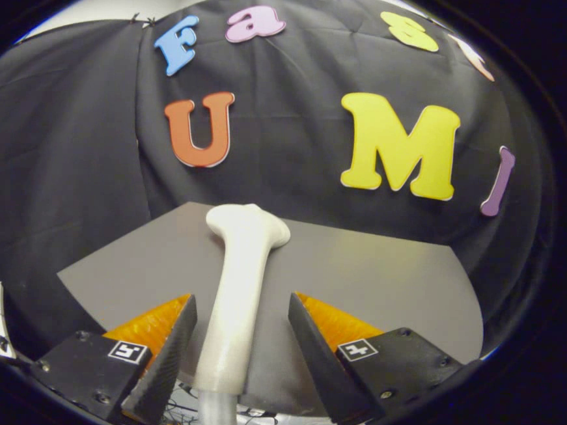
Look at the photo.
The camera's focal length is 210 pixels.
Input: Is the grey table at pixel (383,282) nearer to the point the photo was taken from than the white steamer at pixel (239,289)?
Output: no
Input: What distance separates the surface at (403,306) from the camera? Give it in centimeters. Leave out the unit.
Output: 19.2
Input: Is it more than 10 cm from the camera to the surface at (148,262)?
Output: yes
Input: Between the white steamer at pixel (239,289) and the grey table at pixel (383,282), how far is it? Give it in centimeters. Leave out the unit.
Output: 18.7
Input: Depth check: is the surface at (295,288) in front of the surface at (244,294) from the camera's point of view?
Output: no
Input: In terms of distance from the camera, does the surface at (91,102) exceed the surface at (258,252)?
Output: yes
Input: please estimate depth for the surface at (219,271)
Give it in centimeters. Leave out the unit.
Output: 23.3
